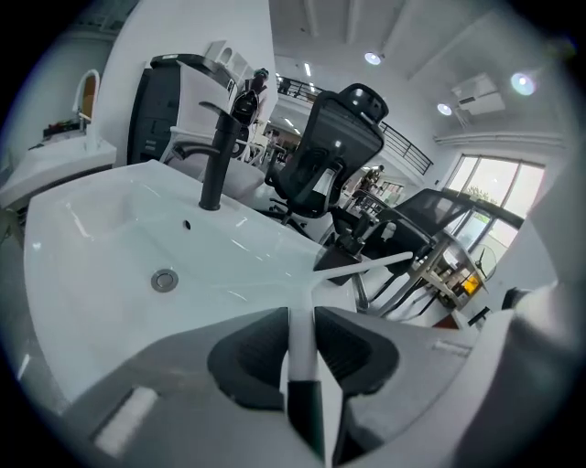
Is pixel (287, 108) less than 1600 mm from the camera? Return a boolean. false
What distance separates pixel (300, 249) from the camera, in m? Approximately 0.281 m.
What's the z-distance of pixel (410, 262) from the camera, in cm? I'd estimate 63.2 cm.
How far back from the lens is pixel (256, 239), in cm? It's 25.7 cm away.
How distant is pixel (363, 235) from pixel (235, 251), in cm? Estimated: 21.0 cm.
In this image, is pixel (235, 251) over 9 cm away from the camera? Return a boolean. true
